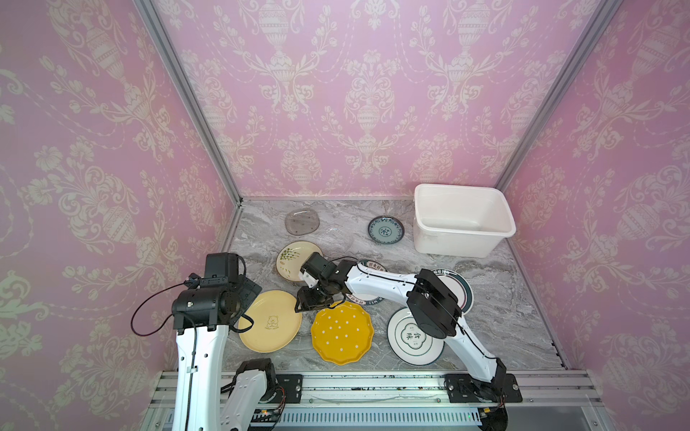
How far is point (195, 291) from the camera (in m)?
0.443
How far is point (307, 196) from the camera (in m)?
1.268
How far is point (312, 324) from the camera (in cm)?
85.3
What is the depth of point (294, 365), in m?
0.800
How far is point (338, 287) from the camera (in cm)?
67.8
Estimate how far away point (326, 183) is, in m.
1.210
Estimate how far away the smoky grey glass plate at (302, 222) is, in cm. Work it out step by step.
Real span ≈ 14.6 cm
Edge pixels: (285, 222), (319, 222)
Apparent span = 319 − 285 = 34 px
Focal length ≈ 270 px
Depth = focal length × real span / apparent span = 270 × 14.6 / 34 = 115.9 cm
